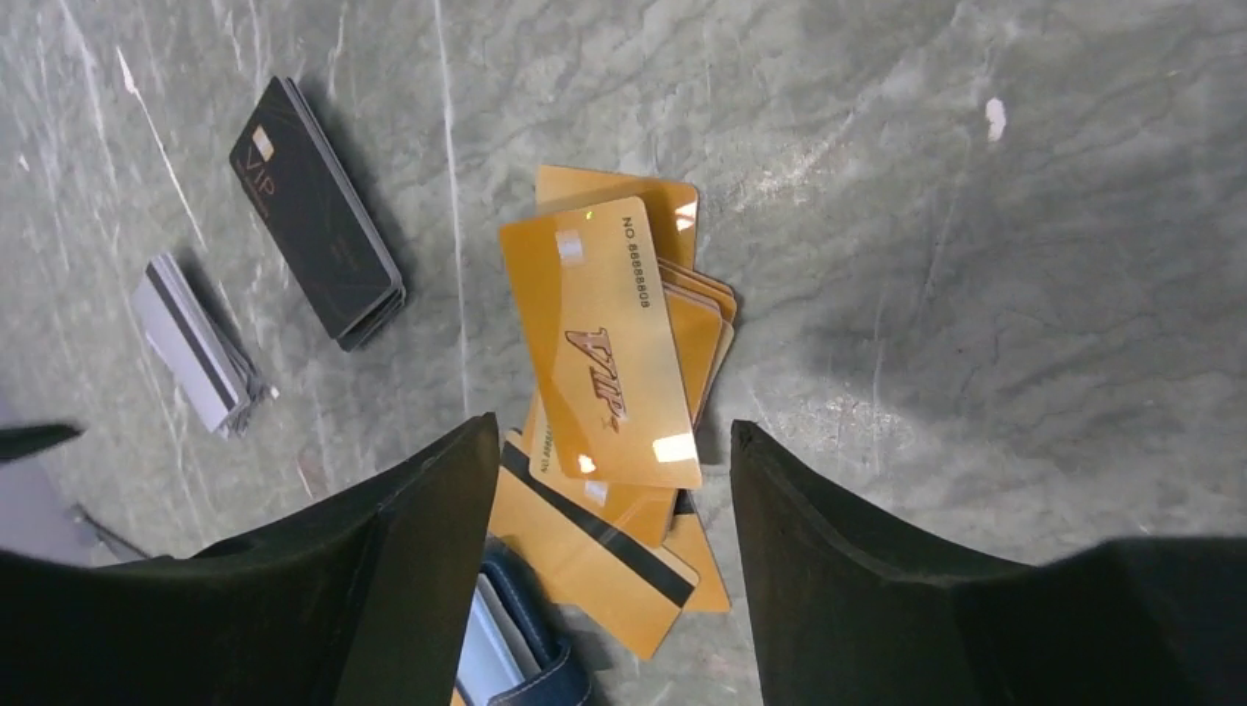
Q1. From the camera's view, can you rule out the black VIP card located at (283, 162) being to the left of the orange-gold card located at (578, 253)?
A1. No

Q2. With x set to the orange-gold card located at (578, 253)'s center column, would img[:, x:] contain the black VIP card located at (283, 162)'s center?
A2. No

